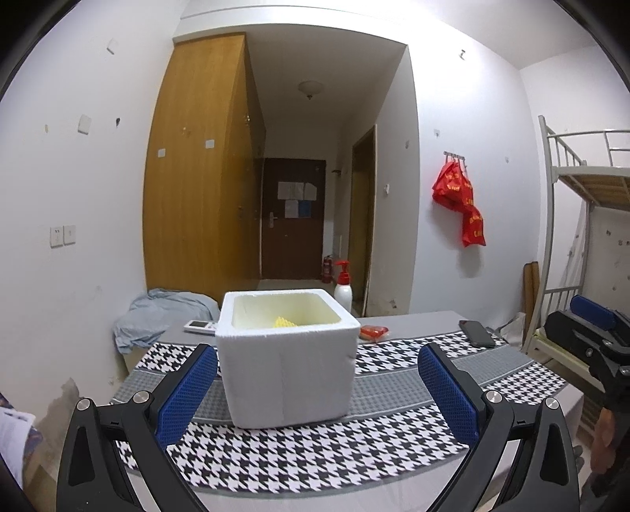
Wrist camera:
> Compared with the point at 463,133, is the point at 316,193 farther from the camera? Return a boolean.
True
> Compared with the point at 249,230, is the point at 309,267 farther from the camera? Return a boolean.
True
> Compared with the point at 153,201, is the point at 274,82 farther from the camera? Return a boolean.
True
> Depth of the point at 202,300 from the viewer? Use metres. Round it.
Depth: 1.4 m.
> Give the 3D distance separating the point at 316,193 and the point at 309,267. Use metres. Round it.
Just about 1.3 m.
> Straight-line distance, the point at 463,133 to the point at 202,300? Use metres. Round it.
roughly 2.2 m
